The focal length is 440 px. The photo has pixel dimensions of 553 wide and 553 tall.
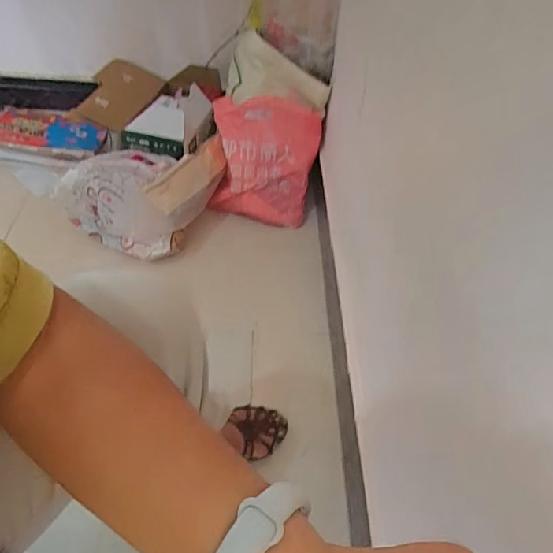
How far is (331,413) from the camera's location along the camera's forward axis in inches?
30.19

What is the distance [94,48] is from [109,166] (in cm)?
38.9

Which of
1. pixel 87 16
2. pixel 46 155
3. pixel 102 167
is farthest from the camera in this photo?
pixel 46 155

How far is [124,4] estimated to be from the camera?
919mm

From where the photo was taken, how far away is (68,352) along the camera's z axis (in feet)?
0.726

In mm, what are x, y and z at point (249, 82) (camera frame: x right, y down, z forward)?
(-63, -448, 1013)

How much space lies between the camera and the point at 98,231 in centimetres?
94.3

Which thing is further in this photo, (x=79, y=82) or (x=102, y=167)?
(x=79, y=82)

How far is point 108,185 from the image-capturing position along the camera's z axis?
874 mm

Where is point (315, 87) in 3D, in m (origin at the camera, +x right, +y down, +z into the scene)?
(0.088, -0.430, 0.998)

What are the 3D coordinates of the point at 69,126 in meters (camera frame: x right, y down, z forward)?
(-0.567, -0.411, 1.199)

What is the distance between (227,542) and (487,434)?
224 millimetres

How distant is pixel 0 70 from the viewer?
112.1 cm

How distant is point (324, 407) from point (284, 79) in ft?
2.285

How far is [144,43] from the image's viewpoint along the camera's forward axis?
1023mm

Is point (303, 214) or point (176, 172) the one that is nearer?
point (176, 172)

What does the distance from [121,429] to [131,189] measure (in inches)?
30.44

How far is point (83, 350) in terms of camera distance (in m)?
0.224

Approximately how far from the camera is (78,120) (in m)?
1.183

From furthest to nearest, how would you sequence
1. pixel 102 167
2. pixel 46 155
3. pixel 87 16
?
pixel 46 155 → pixel 87 16 → pixel 102 167

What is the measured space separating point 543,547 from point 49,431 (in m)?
0.263

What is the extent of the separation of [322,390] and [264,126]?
573 millimetres
